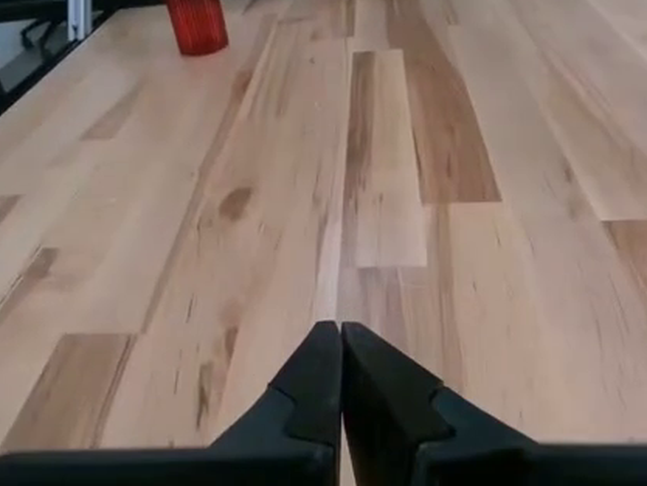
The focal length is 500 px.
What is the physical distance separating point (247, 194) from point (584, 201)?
189 millimetres

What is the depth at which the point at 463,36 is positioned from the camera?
465 mm

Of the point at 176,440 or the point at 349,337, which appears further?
the point at 176,440

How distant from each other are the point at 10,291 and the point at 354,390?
0.841ft

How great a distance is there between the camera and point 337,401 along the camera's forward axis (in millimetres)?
69

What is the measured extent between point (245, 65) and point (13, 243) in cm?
26.4

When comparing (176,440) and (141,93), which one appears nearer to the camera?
(176,440)

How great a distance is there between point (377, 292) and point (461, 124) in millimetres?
164

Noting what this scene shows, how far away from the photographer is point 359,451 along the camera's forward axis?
85mm

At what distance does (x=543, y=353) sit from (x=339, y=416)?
16.9 cm

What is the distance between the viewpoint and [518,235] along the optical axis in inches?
10.24

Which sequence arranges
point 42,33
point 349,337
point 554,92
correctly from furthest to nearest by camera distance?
point 42,33
point 554,92
point 349,337

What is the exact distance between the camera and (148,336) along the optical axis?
0.239 m

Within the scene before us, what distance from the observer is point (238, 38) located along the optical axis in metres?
0.525

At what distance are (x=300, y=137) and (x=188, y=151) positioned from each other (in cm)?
8.1

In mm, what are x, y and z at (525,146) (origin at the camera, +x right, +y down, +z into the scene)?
(125, -60, 320)

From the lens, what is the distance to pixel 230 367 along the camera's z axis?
0.721 ft

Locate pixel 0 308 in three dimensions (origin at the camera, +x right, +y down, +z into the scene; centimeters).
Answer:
(-17.3, 3.5, 25.9)

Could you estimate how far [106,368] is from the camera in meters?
0.226

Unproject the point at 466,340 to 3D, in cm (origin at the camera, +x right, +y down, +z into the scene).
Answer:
(6.0, 4.2, 21.6)

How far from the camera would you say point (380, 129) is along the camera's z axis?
0.354 m

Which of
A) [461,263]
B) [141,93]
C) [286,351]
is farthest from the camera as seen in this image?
[141,93]

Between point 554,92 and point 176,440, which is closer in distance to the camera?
point 176,440
